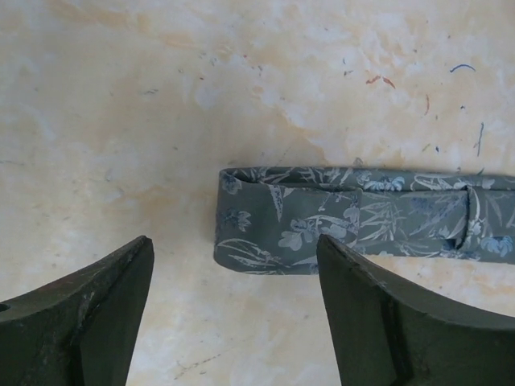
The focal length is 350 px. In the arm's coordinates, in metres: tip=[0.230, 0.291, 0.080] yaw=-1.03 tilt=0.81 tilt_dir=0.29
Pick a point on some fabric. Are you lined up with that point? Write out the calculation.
Fabric: at (493, 219)
Where the gripper would land if lowered straight down: (221, 230)
Gap right in the picture ≈ 0.206 m
Gap up in the picture ≈ -0.005 m, after correcting for the viewing angle (in raw pixels, the point is above the landing spot)
Picture right, in the arm's axes = (cos(yaw), sin(yaw)) = (cos(-1.03), sin(-1.03)) = (0.515, -0.857)
Picture up, in the arm's axes = (-sin(yaw), cos(yaw)) = (0.857, 0.515)
Move = gap right × picture right + gap up × picture up = 0.206 × (0.515, -0.857) + (-0.005) × (0.857, 0.515) = (0.102, -0.179) m
Target = tip + move = (0.230, 0.291) + (0.102, -0.179) = (0.332, 0.112) m
Length of the move = √(0.102² + (-0.179)²) = 0.206 m
Lined up (within 0.02 m)? 0.206 ≥ 0.02, so no
